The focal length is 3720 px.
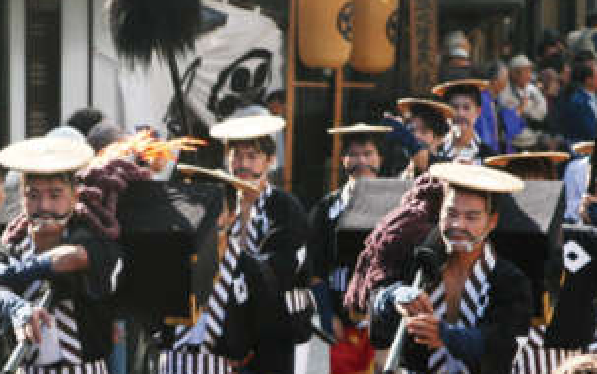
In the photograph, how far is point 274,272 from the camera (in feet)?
53.7

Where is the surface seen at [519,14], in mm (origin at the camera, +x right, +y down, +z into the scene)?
(3331, -2602, 56367)

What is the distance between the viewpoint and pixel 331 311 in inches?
819

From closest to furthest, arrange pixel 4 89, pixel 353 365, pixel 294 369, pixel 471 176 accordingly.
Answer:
pixel 471 176 → pixel 294 369 → pixel 353 365 → pixel 4 89

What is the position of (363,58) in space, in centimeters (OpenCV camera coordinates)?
(63, -126, 3631)

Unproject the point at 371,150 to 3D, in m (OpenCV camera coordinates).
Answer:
(0.39, -0.19, 19.79)

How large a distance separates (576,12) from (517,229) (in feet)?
181

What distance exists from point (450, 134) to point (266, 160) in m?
6.80

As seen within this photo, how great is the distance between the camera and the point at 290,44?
32919 mm

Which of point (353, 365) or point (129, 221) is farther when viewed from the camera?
point (353, 365)

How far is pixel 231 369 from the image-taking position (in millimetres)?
15484

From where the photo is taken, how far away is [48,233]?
13322 mm

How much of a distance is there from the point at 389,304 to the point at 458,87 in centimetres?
1139

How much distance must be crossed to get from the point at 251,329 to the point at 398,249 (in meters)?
1.51

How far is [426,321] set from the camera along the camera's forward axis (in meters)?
13.2

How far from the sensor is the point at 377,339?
1426cm

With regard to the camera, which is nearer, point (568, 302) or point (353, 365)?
point (568, 302)

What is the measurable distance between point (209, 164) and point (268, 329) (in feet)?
58.2

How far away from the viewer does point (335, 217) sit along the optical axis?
19493 mm

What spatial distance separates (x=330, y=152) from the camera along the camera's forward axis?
4013 centimetres

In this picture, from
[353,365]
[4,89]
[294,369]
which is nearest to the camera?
[294,369]

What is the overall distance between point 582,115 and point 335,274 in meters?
15.0

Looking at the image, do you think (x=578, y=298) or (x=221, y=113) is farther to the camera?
(x=221, y=113)
